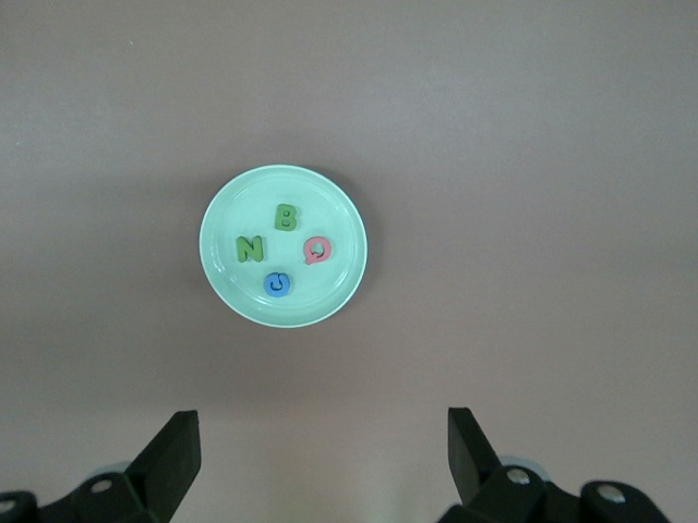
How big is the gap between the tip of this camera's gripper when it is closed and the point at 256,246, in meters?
0.377

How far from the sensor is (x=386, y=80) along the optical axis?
1.551ft

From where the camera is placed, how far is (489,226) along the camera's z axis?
0.515 metres

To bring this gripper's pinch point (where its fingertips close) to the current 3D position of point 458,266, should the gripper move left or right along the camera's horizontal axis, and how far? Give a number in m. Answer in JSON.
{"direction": "right", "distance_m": 0.145}

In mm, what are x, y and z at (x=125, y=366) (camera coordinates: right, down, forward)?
(-309, 142, 574)

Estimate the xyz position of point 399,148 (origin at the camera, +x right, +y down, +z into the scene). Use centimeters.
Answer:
(5.6, -13.4, 49.2)

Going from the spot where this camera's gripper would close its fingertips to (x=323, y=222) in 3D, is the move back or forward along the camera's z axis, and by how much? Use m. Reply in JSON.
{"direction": "forward", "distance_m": 0.348}

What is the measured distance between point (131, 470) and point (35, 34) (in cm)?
55.0

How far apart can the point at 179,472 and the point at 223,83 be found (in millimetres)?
447

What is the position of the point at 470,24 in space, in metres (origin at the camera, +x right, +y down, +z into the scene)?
(0.130, -0.261, 0.457)

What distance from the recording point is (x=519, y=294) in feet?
1.765

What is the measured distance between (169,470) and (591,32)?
0.557 meters

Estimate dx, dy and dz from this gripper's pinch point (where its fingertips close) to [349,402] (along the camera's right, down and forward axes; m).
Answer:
(0.008, 0.133, 0.420)

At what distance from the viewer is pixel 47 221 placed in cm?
51.9

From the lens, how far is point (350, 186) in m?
0.505

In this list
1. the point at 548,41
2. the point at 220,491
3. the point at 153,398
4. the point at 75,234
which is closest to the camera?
the point at 548,41

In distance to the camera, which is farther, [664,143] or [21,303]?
[21,303]

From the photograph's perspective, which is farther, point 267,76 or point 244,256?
point 244,256

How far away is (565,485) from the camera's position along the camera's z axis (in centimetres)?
61.6

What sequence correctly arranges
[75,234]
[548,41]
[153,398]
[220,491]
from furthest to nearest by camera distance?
[220,491]
[153,398]
[75,234]
[548,41]

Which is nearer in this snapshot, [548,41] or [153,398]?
[548,41]

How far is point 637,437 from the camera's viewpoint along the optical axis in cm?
59.3

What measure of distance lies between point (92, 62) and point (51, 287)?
0.934 ft

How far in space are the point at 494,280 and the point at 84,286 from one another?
527mm

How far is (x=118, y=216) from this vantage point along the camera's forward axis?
516mm

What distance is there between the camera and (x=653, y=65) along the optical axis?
46.5 cm

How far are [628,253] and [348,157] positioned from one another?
368 millimetres
